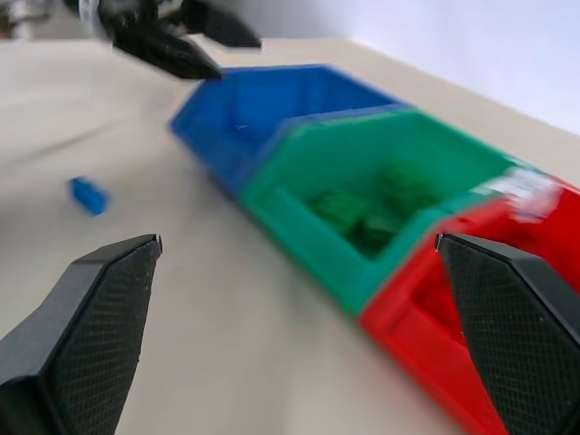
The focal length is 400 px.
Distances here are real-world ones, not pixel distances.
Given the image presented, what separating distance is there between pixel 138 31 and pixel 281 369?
242mm

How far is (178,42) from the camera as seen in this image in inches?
11.05

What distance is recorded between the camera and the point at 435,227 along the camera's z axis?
0.696 feet

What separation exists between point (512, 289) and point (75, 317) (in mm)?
74

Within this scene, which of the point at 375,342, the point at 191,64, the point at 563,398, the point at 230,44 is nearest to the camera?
the point at 563,398

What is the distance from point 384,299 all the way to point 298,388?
2.44 inches

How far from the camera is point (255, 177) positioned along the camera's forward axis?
278mm

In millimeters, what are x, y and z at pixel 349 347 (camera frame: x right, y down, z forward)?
(33, 72, 226)

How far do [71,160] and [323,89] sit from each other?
0.824ft

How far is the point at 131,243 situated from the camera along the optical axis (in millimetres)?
86

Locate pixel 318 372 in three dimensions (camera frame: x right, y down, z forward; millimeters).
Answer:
(15, 80, 211)

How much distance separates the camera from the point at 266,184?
273 millimetres

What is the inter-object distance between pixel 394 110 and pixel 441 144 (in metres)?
0.048

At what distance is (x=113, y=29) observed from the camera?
280mm

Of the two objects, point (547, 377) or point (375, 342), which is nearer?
point (547, 377)

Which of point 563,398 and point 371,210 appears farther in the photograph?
point 371,210

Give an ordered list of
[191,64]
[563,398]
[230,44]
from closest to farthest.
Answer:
[563,398]
[191,64]
[230,44]

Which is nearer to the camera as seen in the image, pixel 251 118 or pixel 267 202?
pixel 267 202

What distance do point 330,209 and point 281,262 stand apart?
5.7 cm

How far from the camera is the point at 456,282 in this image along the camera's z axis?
3.74 inches

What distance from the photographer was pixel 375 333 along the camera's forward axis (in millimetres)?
211

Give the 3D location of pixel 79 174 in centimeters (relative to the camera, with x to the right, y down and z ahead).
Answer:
(-16.9, -3.5, 32.0)

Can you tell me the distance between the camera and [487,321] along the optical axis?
0.081m
